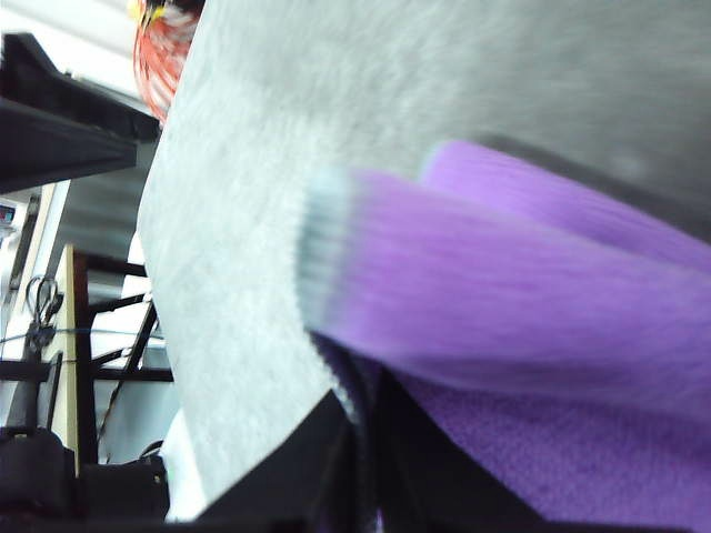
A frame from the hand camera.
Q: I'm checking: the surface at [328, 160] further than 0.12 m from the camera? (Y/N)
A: Y.
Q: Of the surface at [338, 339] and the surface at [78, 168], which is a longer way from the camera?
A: The surface at [78, 168] is further.
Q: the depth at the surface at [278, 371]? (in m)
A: That's 0.292 m.
